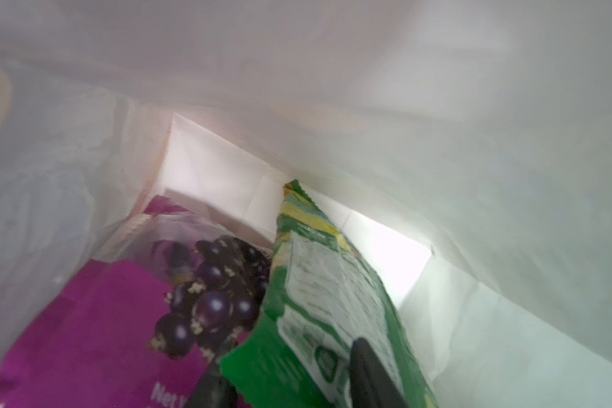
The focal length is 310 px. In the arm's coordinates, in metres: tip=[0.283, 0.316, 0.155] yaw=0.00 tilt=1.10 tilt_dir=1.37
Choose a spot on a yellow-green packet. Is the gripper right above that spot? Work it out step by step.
Yellow-green packet: at (315, 296)
Spot straight below the gripper: (297, 353)
Gap right in the picture ≈ 0.009 m
Gap up in the picture ≈ 0.018 m
Picture right, in the arm's axes = (cos(yaw), sin(yaw)) = (cos(0.00), sin(0.00)) = (1.000, 0.000)
Picture up, in the arm's axes = (-sin(yaw), cos(yaw)) = (0.000, 1.000)
Move = gap right * picture right + gap up * picture up = 0.009 * (1.000, 0.000) + 0.018 * (0.000, 1.000) = (0.009, 0.018) m
New position = tip + move = (0.283, 0.316) + (0.009, 0.018) = (0.292, 0.334) m
Distance to move = sqrt(0.009^2 + 0.018^2) = 0.02012 m
Lined up (within 0.02 m)? 0.02012 >= 0.02, so no
